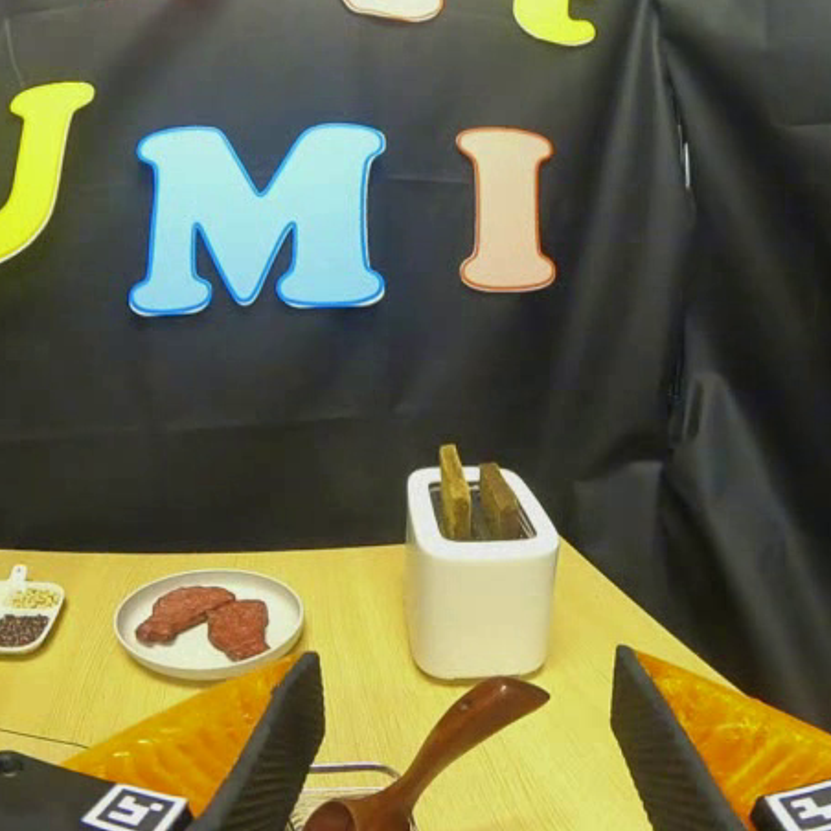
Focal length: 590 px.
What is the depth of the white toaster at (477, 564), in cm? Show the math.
True size ≈ 12.0 cm
Endpoints: (407, 564), (557, 564)
Apparent size = 557 − 407 = 150 px
Distance = focal length × true size / apparent size = 590 × 12.0 / 150 = 47.2 cm
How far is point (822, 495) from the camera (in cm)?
73.8
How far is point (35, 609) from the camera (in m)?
0.484
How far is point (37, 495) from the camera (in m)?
0.678
